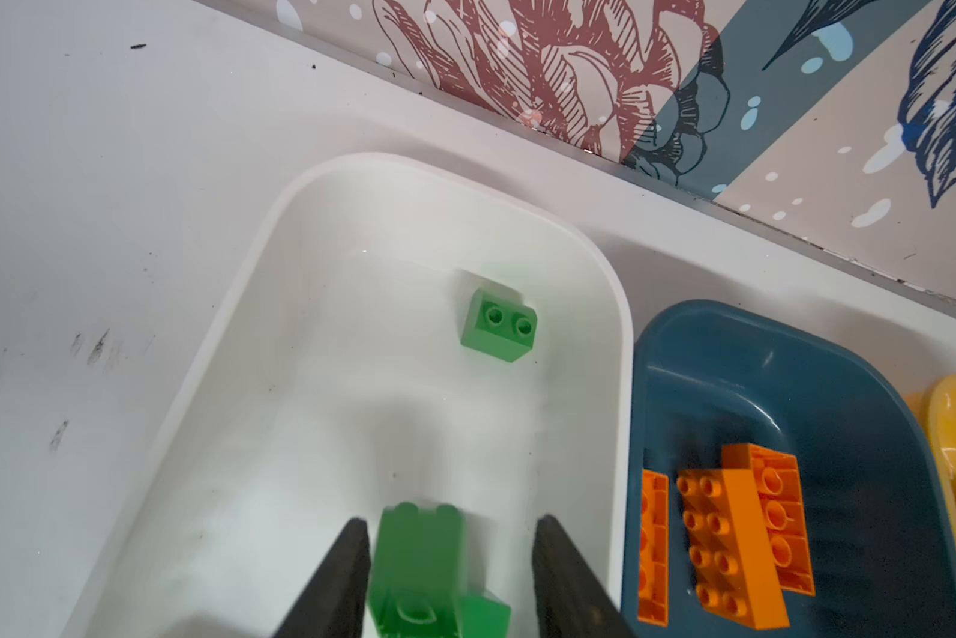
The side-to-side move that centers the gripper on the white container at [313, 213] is 6.0 cm to the left.
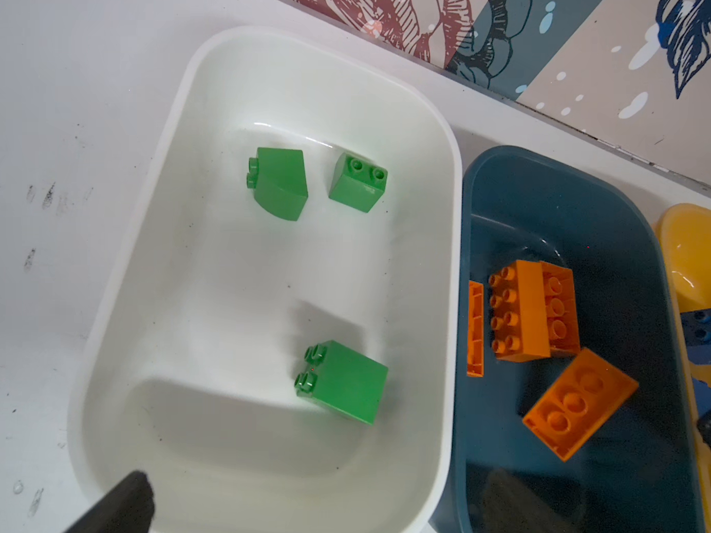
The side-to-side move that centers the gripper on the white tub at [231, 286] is 5.1 cm to the left.
